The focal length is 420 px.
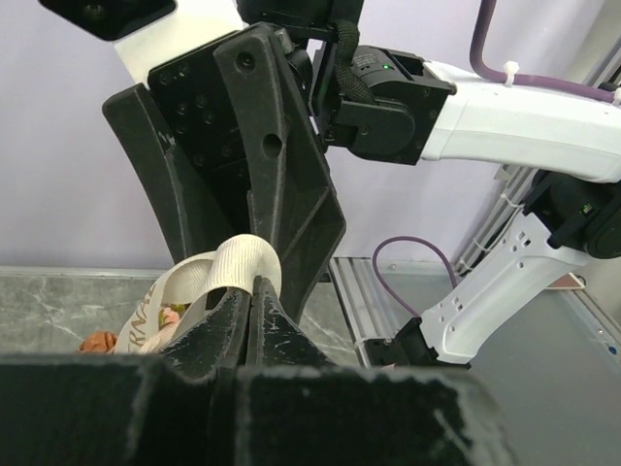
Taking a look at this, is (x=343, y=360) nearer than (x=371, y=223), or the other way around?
(x=343, y=360)

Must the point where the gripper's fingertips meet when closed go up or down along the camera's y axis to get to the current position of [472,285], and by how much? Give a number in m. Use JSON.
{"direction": "down", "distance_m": 0.041}

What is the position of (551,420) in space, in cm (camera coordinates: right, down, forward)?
(36.8, 28.8, 67.1)

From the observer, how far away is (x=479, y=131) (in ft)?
0.983

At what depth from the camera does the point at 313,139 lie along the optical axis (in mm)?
186

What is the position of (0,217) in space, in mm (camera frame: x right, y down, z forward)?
(-476, -23, 599)

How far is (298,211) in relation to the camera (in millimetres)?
187

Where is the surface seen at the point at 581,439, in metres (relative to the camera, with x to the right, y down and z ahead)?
(0.405, 0.310, 0.660)

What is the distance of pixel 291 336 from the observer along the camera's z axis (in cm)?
9.0

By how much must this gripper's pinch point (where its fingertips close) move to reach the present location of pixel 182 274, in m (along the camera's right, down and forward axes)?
(-0.028, -0.003, 0.006)

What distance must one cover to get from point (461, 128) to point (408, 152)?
1.60 inches

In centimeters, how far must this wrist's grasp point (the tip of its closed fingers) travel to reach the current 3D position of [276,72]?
8.2

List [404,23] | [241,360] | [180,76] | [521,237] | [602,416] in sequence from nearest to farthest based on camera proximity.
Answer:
1. [241,360]
2. [180,76]
3. [521,237]
4. [404,23]
5. [602,416]

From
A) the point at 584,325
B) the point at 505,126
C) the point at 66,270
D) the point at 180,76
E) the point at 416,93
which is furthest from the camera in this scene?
the point at 584,325

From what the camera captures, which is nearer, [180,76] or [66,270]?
[180,76]

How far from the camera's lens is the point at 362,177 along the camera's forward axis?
711 millimetres

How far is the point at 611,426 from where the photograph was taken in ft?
2.277

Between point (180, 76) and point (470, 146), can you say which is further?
point (470, 146)

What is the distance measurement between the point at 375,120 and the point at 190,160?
12.0 centimetres

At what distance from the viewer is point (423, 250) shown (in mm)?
874

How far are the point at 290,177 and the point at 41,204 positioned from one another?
22.53 inches

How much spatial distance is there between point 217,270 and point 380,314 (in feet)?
2.146

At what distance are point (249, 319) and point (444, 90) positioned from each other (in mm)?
222

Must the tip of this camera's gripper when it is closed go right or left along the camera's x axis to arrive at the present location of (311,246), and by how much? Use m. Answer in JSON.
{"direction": "right", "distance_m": 0.020}

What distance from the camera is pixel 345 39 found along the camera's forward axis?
243 millimetres

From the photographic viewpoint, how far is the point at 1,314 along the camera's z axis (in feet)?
1.827

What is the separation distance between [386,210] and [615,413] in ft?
1.609
